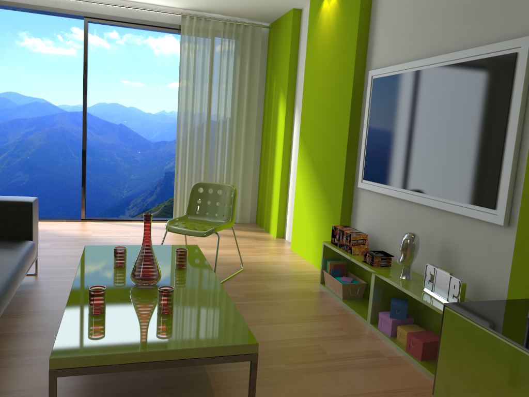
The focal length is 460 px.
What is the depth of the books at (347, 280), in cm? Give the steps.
Opposite edges: (335, 278), (359, 283)
Actual size ≈ 19.3 cm
Size in pixels = sqrt((359 - 335)^2 + (283 - 278)^2) = 25 px
Distance from the camera = focal length * actual size / size in pixels = 460 * 19.3 / 25 = 355.1 cm
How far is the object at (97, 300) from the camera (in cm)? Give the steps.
Opposite edges: (97, 285), (97, 315)
Actual size ≈ 13.8 cm
Size in pixels = 315 - 285 = 30 px
Distance from the camera = focal length * actual size / size in pixels = 460 * 13.8 / 30 = 211.6 cm
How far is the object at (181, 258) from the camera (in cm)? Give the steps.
Opposite edges: (181, 248), (180, 269)
Actual size ≈ 13.6 cm
Size in pixels = sqrt((181 - 180)^2 + (269 - 248)^2) = 21 px
Distance from the camera = focal length * actual size / size in pixels = 460 * 13.6 / 21 = 297.9 cm
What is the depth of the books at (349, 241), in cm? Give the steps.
Opposite edges: (331, 233), (368, 246)
Actual size ≈ 30.7 cm
Size in pixels = sqrt((368 - 331)^2 + (246 - 233)^2) = 39 px
Distance from the camera = focal length * actual size / size in pixels = 460 * 30.7 / 39 = 362.1 cm
